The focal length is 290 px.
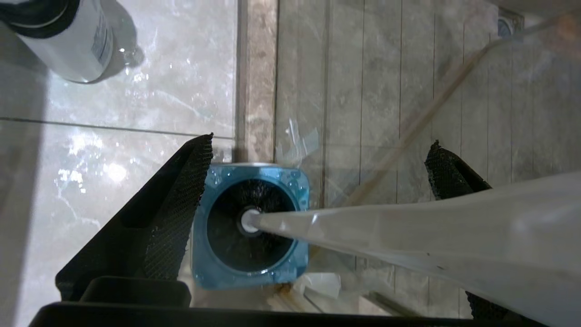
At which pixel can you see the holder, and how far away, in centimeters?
[250, 225], 24.1 centimeters

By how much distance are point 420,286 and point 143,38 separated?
0.578 m

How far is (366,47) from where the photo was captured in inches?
18.88

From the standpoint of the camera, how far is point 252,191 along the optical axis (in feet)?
0.800

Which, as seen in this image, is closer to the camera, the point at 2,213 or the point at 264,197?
the point at 264,197

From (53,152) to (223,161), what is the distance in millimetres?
189

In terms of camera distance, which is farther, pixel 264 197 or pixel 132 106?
pixel 132 106

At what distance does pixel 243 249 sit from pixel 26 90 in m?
0.303

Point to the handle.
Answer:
(408, 240)

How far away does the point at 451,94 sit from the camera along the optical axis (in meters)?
0.565

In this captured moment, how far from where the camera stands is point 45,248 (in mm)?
316

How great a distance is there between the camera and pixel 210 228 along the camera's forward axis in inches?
8.95

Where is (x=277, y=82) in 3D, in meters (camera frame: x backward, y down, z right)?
(-0.395, -0.111, -0.019)

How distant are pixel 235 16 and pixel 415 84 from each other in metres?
0.330

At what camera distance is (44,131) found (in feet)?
1.050

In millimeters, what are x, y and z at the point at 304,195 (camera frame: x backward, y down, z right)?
(-254, 27, 11)

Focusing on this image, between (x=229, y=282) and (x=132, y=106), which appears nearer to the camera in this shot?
(x=229, y=282)

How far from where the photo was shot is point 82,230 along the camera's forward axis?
1.082ft

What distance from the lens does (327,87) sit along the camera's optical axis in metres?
0.441
